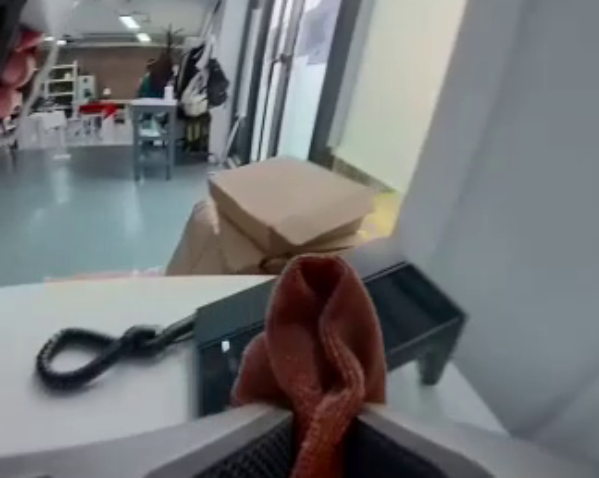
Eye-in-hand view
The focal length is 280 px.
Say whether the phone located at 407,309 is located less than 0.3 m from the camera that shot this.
Yes

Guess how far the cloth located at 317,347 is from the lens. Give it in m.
Approximately 0.098 m

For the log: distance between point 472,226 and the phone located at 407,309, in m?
Approximately 0.204 m

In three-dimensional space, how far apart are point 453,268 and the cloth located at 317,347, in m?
Approximately 0.318 m

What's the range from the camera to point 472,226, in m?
Approximately 0.318 m

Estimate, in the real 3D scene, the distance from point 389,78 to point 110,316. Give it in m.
Approximately 1.108 m

